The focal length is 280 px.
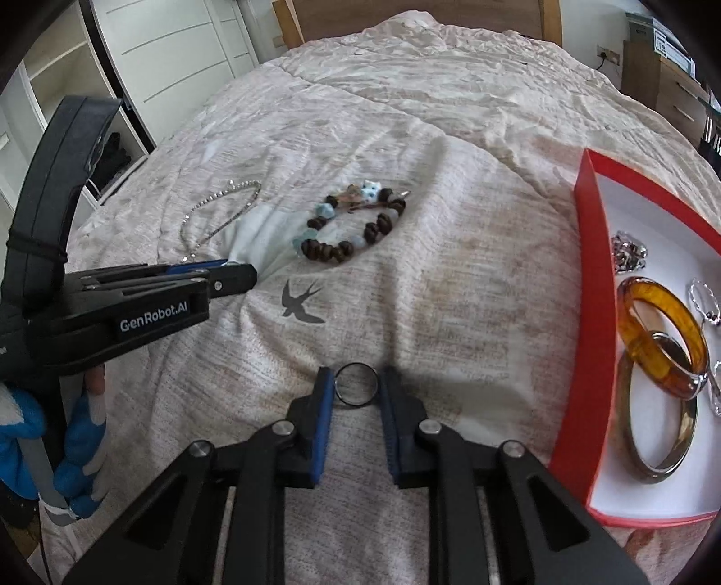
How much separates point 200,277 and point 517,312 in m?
0.140

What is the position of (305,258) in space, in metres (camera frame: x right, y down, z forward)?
(-0.028, -0.024, 0.147)

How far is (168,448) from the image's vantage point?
109 mm

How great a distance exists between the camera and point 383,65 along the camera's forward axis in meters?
0.456

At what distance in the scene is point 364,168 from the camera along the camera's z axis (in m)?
0.185

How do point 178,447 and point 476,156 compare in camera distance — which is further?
point 476,156

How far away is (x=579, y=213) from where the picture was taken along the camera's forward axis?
12.3 centimetres

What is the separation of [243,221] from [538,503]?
21.8 cm

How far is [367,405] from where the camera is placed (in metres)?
0.101

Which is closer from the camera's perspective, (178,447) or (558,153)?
(178,447)

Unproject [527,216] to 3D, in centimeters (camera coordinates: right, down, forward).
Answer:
(9.8, -5.0, 13.1)

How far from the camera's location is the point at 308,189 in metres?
0.185

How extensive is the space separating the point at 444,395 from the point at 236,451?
74 millimetres

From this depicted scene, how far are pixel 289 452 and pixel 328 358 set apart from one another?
49 mm

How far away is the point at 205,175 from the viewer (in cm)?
26.0

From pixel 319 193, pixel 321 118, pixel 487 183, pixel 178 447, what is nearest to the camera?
pixel 178 447

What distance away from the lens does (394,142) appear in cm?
19.8
